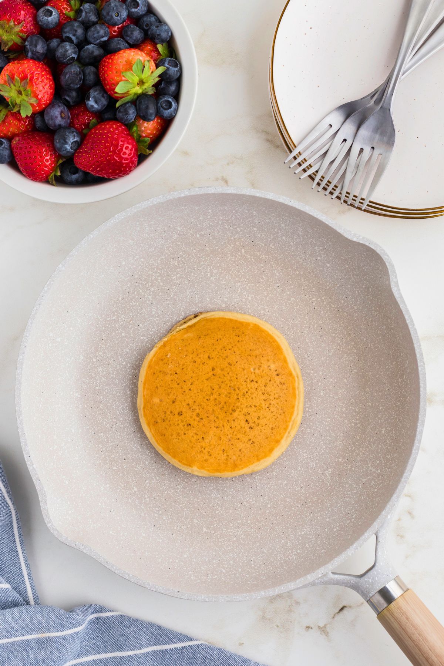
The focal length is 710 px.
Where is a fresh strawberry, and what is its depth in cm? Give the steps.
Pixel: (128, 74)
Edge pixels: (99, 75), (164, 70)
Size in pixels = √((164 - 99)² + (75 - 70)²) = 65 px
Actual size ≈ 3.8 cm
Depth = focal length · actual size / size in pixels = 710 · 3.8 / 65 = 41.5 cm
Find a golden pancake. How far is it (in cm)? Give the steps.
Pixel: (221, 394)
Edge pixels: (158, 450), (283, 338)
Size in pixels = √((283 - 158)² + (450 - 338)²) = 168 px
Actual size ≈ 10.9 cm
Depth = focal length · actual size / size in pixels = 710 · 10.9 / 168 = 46.1 cm
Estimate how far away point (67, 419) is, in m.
0.469
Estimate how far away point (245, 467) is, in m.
0.456
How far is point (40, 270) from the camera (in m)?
0.483
